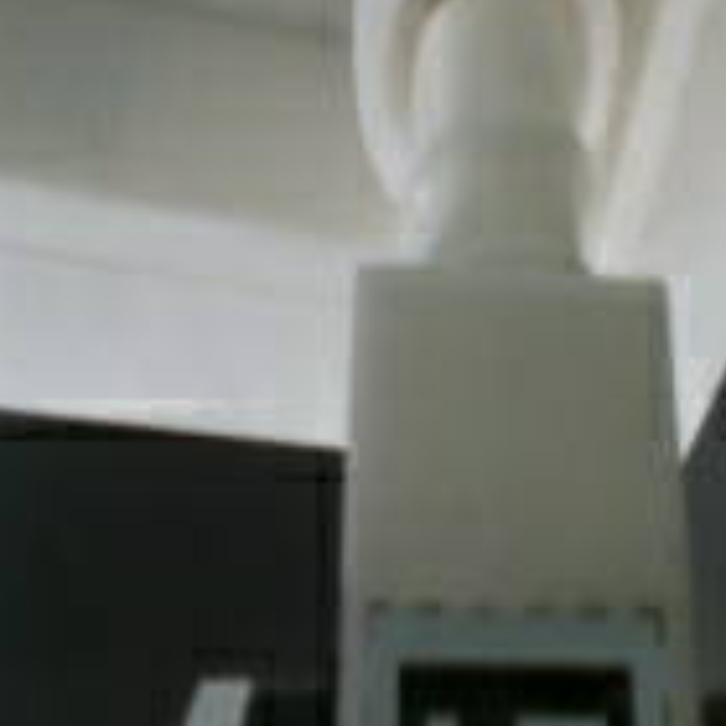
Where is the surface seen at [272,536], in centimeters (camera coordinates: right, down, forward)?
(-2.1, 2.3, 19.6)

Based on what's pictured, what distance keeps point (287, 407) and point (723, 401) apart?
0.101 metres

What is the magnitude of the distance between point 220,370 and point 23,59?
0.118 feet

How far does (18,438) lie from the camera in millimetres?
181

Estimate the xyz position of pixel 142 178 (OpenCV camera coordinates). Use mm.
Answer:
(-29, -14, 114)

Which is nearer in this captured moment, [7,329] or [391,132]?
[391,132]

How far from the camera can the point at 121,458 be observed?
184 mm

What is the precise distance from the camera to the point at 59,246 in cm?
11.5

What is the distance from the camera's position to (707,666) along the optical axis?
0.732 ft

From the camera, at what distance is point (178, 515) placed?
0.193 m

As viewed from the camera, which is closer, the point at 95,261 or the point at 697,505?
the point at 95,261

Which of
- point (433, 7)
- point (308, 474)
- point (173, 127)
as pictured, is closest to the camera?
point (433, 7)

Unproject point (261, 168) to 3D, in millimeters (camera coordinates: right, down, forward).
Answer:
(-14, -15, 117)

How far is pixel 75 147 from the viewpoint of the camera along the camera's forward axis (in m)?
0.114

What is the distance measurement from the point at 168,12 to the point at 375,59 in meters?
0.042

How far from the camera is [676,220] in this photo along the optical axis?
0.367 ft

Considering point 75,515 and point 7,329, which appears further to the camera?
point 75,515

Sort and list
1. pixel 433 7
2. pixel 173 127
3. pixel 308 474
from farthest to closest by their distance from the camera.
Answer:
1. pixel 308 474
2. pixel 173 127
3. pixel 433 7

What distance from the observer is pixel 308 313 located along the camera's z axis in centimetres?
12.0

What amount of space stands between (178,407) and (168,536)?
0.072 meters

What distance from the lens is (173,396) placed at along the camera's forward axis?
5.05 inches
